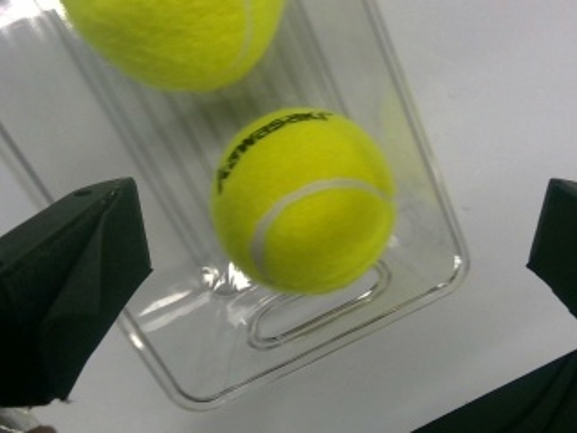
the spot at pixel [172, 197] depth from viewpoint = 18.0 centimetres
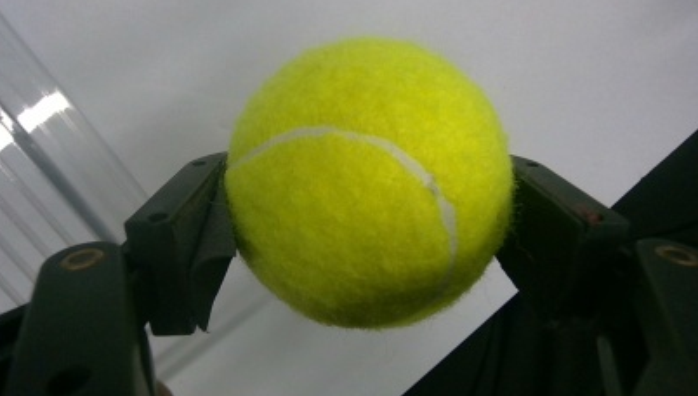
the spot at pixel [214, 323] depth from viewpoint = 17.7 centimetres
